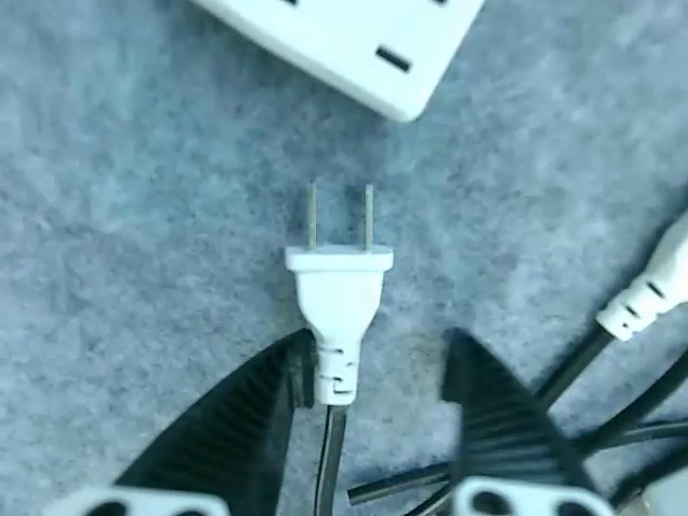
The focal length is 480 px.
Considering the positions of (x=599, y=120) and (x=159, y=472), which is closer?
(x=159, y=472)

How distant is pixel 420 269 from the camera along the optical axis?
11.8cm

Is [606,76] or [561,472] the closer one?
[561,472]

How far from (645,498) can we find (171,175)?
149 millimetres

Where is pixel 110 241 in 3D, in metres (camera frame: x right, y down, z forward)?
(-0.058, -0.004, 0.115)

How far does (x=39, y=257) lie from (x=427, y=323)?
9.5cm

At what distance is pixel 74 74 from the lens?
10.3 centimetres

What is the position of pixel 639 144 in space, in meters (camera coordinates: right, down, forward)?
(0.063, -0.025, 0.108)

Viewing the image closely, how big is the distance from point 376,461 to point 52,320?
94 mm

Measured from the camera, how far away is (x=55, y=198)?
11.1cm

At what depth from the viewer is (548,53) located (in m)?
0.101

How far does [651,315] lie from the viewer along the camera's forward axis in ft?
0.376

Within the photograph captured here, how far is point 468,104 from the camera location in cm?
10.5

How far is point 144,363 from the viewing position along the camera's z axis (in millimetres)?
127

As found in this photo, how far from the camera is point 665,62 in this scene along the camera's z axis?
0.102 metres

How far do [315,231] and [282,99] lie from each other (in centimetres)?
2.9

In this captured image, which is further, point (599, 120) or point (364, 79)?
point (599, 120)

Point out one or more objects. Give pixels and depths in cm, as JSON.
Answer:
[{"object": "white outlet socket", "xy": [344, 31], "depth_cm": 8.2}, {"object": "white two-prong plug", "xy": [337, 289], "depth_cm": 10.2}]
